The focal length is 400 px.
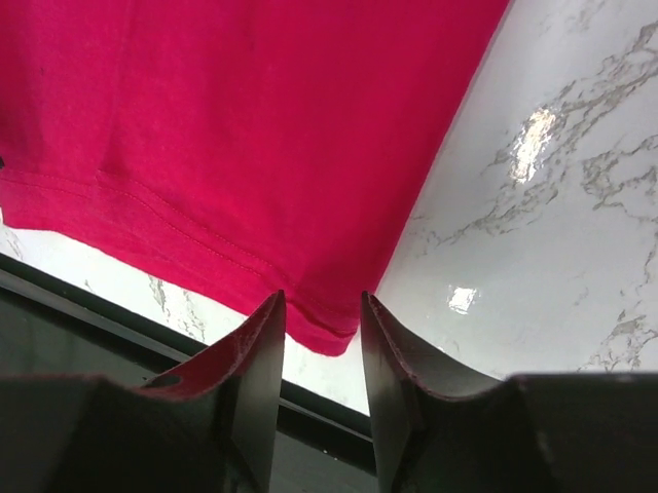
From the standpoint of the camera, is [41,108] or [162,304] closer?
[41,108]

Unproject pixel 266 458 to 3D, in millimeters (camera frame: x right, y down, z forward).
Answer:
(-16, 55, 104)

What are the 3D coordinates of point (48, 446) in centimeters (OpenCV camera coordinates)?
(-2.2, 1.5, 3.1)

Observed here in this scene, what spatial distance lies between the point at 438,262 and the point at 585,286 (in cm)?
5.0

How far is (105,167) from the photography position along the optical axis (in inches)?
6.98

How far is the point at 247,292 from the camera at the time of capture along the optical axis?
0.178m

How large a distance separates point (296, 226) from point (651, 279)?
0.123m

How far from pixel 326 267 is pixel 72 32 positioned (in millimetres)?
137

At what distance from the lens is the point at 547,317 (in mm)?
146

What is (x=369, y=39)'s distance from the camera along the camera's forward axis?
0.124 metres

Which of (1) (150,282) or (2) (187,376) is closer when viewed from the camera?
(2) (187,376)

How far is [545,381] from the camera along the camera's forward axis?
0.034 meters

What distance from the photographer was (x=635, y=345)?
0.140 m

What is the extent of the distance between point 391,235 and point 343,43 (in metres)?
0.068

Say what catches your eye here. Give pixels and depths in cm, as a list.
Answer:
- dark strip [95, 331]: 24.2 cm
- glossy white marble-patterned worktop [555, 257]: 13.7 cm
- crimson-red soft cloth t-shirt [238, 123]: 15.0 cm

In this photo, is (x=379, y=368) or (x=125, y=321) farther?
(x=125, y=321)

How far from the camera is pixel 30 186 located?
0.638 ft

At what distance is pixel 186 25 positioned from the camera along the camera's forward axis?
0.139 m
